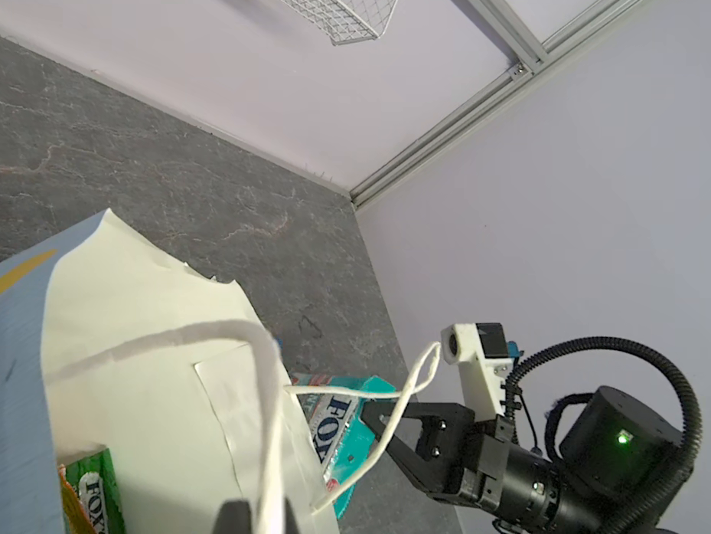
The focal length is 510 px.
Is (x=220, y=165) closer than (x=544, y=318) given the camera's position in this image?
Yes

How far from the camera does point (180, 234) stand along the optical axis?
1.998ft

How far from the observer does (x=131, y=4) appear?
584 mm

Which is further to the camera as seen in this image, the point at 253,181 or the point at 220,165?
the point at 253,181

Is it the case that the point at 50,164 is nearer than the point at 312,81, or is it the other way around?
the point at 50,164

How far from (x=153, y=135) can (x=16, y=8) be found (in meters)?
0.215

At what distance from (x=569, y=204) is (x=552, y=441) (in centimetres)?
50.3

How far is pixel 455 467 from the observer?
0.424 m

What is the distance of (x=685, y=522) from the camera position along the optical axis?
2.452ft

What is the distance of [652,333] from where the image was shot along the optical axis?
792 mm

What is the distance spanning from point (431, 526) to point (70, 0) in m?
0.795

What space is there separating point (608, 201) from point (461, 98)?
0.922ft

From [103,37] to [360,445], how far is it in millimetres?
552

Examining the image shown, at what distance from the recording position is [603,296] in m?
0.827

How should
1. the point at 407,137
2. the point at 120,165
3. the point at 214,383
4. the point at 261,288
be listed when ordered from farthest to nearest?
the point at 407,137 > the point at 261,288 > the point at 120,165 > the point at 214,383

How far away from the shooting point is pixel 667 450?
41.2cm

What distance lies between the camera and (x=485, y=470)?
41.1cm

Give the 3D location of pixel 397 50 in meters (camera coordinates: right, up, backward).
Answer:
(0.058, 0.312, -0.808)

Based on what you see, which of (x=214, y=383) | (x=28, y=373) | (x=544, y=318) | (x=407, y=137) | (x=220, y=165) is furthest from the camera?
(x=407, y=137)

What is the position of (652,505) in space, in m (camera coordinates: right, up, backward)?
(0.194, -0.150, -0.416)

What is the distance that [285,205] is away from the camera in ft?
2.756

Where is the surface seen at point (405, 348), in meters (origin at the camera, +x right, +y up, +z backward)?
(0.078, -0.134, -0.973)

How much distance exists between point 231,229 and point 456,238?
1.389 ft
